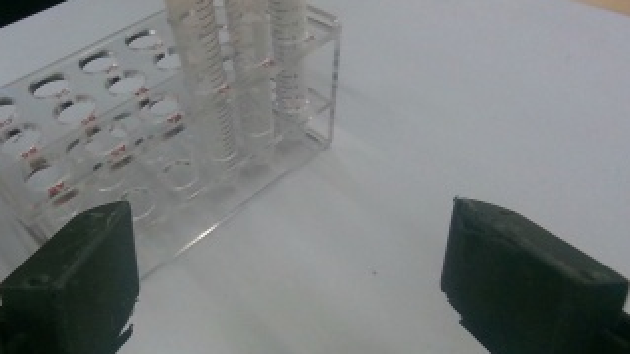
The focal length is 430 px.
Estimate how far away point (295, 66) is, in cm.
19.7
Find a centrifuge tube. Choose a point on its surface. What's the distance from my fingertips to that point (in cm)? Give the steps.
Where the fingertips would meet: at (294, 256), depth ≈ 11.2 cm
Centrifuge tube: at (191, 14), depth ≈ 14.6 cm
Ahead = object depth - fingertip depth = 14.6 - 11.2 = 3.4 cm
Right of the fingertips ≈ -3.2 cm
Down from the fingertips ≈ -8.0 cm
Total distance = √(ahead² + right² + down²) = √(3.4² + (-3.2)² + (-8.0)²) = 9.3 cm
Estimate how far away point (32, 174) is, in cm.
15.3
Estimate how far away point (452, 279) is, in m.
0.096
